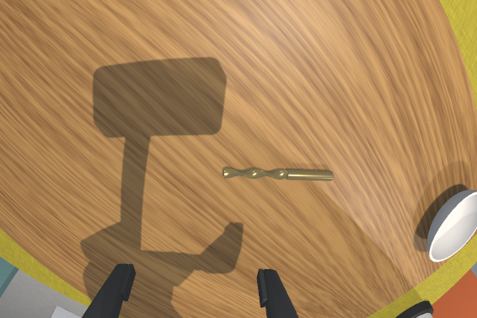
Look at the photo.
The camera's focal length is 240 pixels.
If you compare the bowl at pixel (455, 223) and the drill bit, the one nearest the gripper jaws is the drill bit.
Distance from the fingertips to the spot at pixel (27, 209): 181 millimeters.
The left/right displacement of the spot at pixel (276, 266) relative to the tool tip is 65 millimeters right.
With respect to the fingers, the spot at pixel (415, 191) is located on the right.
